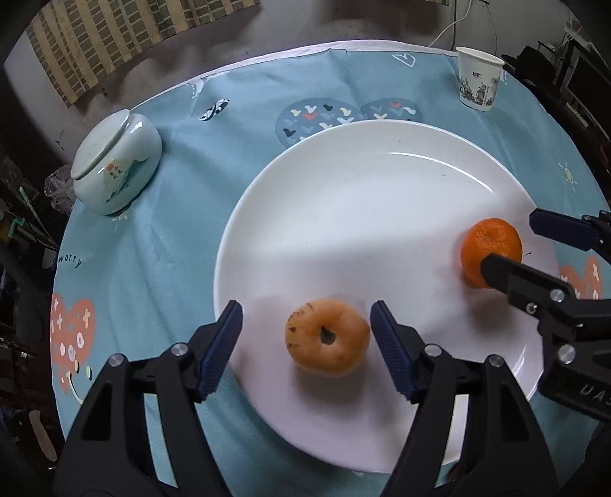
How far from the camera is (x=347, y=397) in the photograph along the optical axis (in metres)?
0.117

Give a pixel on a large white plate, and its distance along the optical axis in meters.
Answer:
(343, 184), 0.176 meters

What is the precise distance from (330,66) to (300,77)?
51 mm

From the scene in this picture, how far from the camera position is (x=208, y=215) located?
0.628 ft

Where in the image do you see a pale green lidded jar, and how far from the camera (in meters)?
[116,162], 0.173 meters

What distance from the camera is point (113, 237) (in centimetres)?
20.2

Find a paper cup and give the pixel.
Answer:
(479, 82)

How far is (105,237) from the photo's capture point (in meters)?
0.205

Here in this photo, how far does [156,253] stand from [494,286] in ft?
0.802

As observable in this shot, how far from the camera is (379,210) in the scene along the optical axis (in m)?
0.168

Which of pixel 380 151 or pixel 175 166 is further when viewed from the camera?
pixel 175 166

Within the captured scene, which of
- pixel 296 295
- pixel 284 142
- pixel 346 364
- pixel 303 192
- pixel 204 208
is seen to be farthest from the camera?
pixel 284 142

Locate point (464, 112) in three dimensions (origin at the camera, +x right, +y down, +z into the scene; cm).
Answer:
(20.3, -16.5, 21.4)

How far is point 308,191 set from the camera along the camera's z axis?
173 mm

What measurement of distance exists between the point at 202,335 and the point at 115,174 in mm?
211

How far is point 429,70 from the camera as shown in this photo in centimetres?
25.6

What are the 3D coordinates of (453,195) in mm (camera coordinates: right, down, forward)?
(122, -38, 163)

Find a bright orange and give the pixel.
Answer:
(491,250)

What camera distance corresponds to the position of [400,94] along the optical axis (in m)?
0.235

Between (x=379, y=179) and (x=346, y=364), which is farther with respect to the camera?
(x=379, y=179)

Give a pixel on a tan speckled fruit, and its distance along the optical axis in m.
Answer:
(327, 337), 0.110 m

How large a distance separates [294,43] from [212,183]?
2.590 ft
